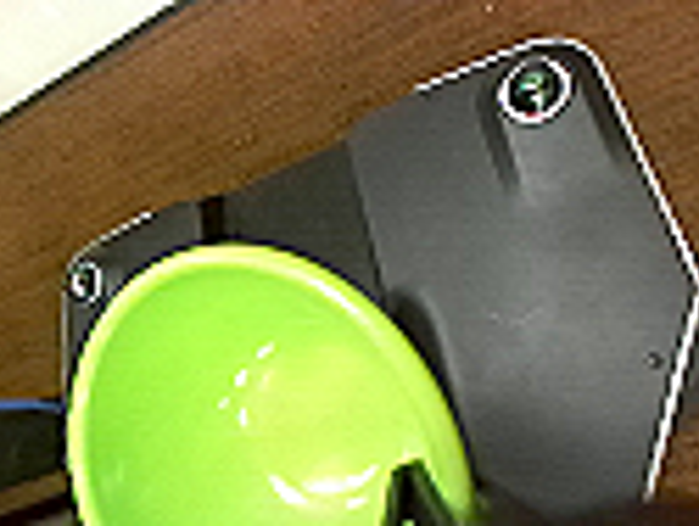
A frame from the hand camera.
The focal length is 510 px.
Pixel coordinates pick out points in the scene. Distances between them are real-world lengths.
| point-to-point distance the point at (433, 204)–the point at (517, 103) | 4.3 inches |
| 3D dist the point at (589, 495) to the point at (645, 388) | 3.3 inches |
| camera range to the point at (433, 204) | 17.8 inches |
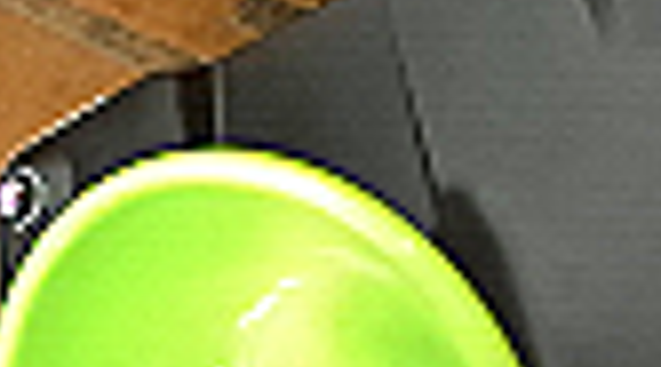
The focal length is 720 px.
| point-to-point distance the point at (513, 67)–the point at (505, 19) | 1.3 inches |
| 3D dist the point at (75, 91) to the point at (434, 59) | 26.7 inches |
| camera range to the point at (593, 99) | 16.4 inches |
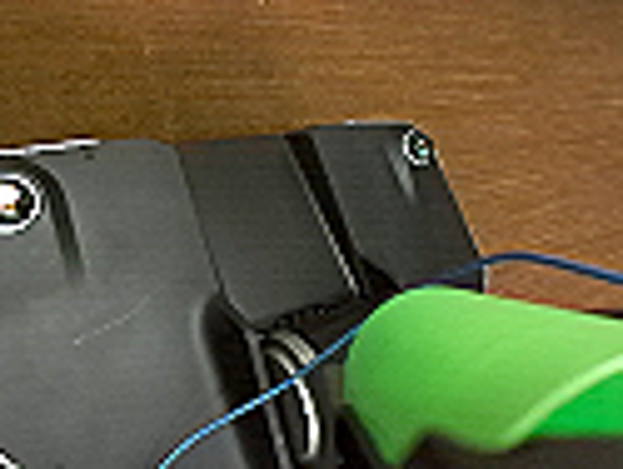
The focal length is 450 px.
| point-to-point distance the point at (27, 167)–the point at (286, 92) | 19.4 inches |
| 3D dist the point at (391, 152) to the point at (366, 157) | 1.9 inches |
| camera range to the point at (391, 152) | 26.6 inches |
